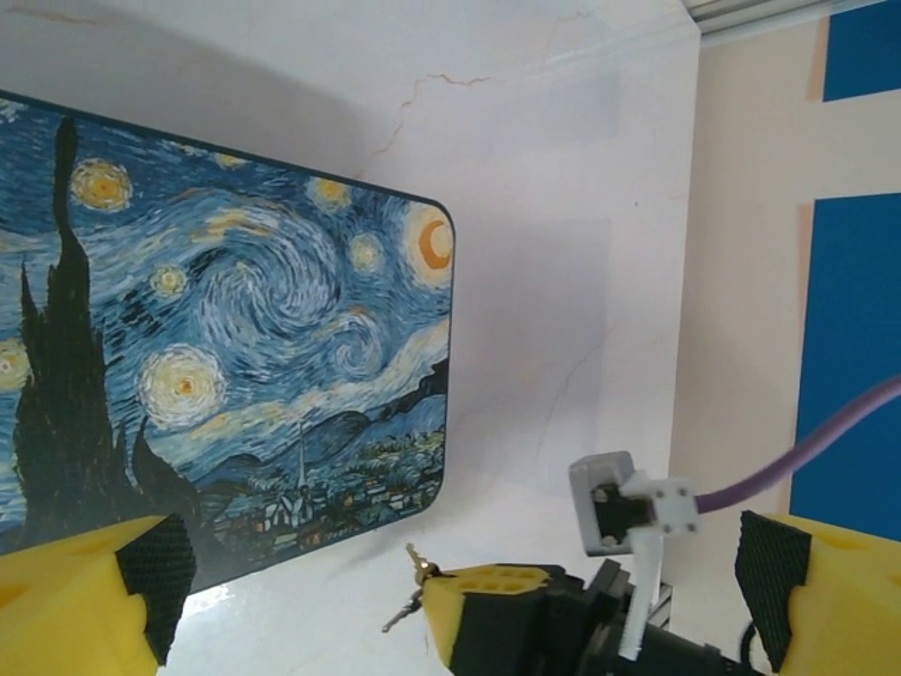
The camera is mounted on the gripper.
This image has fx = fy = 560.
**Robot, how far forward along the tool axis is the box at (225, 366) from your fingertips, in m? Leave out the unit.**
0.071

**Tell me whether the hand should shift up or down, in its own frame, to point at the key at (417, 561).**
down

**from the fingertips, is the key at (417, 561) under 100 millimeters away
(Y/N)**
N

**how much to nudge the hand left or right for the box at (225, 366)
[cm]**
left: 6.9

